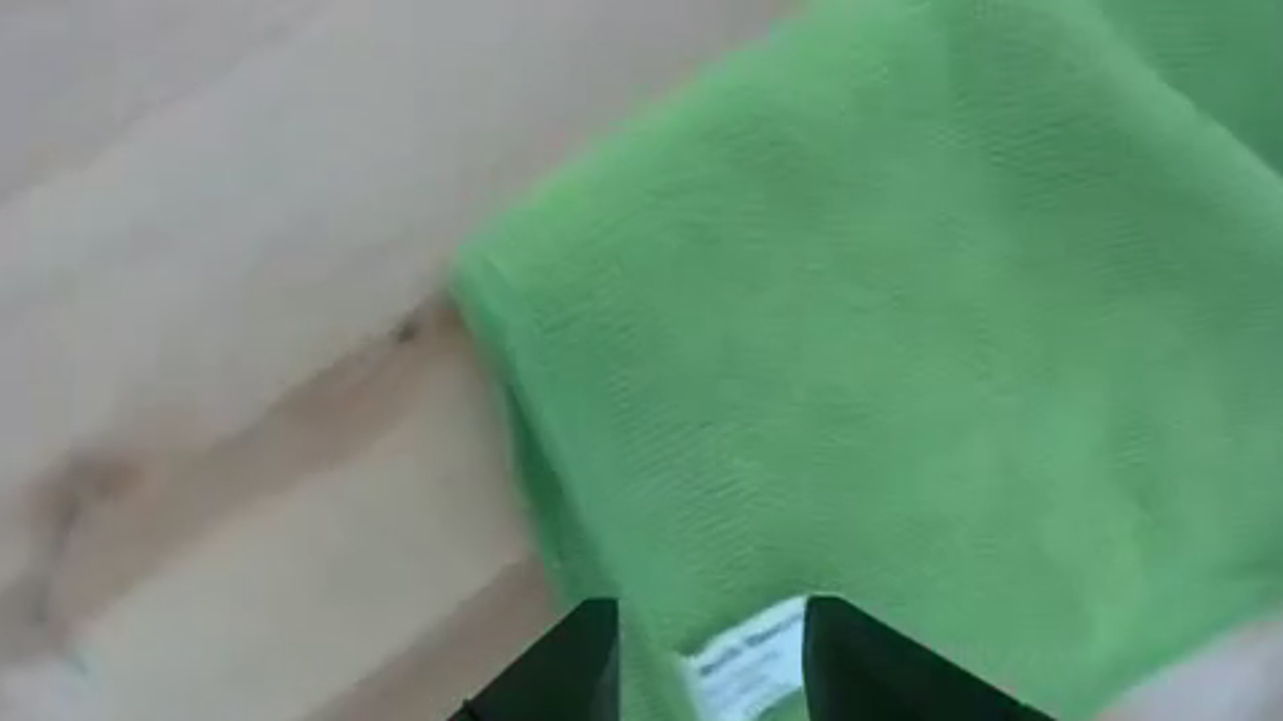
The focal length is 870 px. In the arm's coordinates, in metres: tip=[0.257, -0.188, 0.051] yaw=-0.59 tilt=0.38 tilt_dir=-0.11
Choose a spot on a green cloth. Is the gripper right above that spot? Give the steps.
Green cloth: pixel (961, 359)
Going straight down, the gripper lands at: (602, 552)
Gap right in the image ≈ 0.072 m
Gap up in the image ≈ 0.033 m
Image right, in the arm's axes = (cos(yaw), sin(yaw)) = (cos(-0.59), sin(-0.59)) = (0.831, -0.556)
Image up, in the arm's axes = (-sin(yaw), cos(yaw)) = (0.556, 0.831)
Move = gap right * image right + gap up * image up = 0.072 * (0.831, -0.556) + 0.033 * (0.556, 0.831) = (0.078, -0.013) m
Target = tip + move = (0.257, -0.188) + (0.078, -0.013) = (0.335, -0.201) m
Length of the move = sqrt(0.078^2 + (-0.013)^2) = 0.079 m
Lined up (within 0.02 m)? 0.079 >= 0.02, so no
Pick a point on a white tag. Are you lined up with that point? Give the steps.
White tag: pixel (746, 668)
Going straight down, the gripper lands at: (602, 552)
Gap right in the image ≈ 0.026 m
Gap up in the image ≈ -0.024 m
Image right, in the arm's axes = (cos(yaw), sin(yaw)) = (cos(-0.59), sin(-0.59)) = (0.831, -0.556)
Image up, in the arm's axes = (-sin(yaw), cos(yaw)) = (0.556, 0.831)
Move = gap right * image right + gap up * image up = 0.026 * (0.831, -0.556) + (-0.024) * (0.556, 0.831) = (0.008, -0.034) m
Target = tip + move = (0.257, -0.188) + (0.008, -0.034) = (0.265, -0.222) m
Length of the move = sqrt(0.008^2 + (-0.034)^2) = 0.035 m
Lined up (within 0.02 m)? 0.035 >= 0.02, so no
